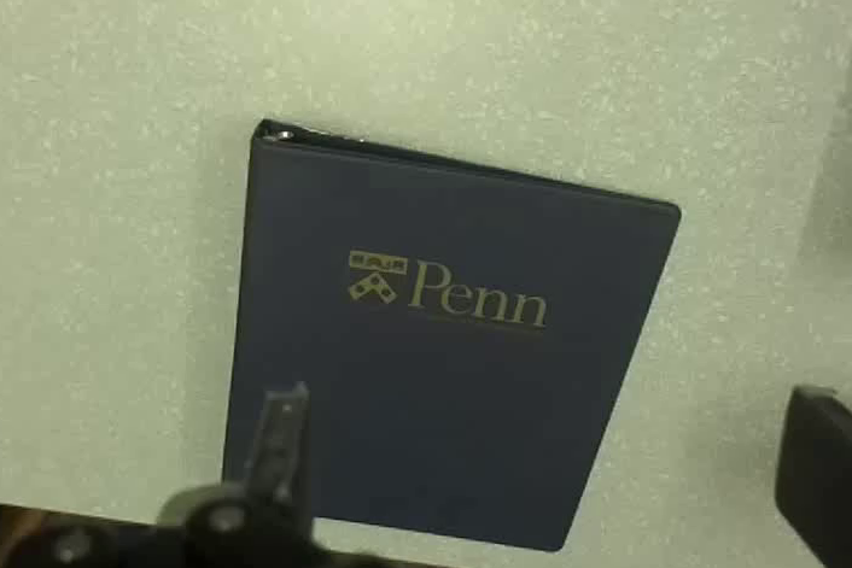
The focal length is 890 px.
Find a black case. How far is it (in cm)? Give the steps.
Location: (462, 399)
Endpoints: (239, 306), (620, 385)
Apparent size = √((620 − 239)² + (385 − 306)²) = 389 px
Real size ≈ 26.1 cm
Depth = focal length × real size / apparent size = 890 × 26.1 / 389 = 59.7 cm
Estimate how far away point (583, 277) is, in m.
0.557
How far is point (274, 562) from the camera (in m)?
0.105
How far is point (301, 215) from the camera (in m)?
0.553
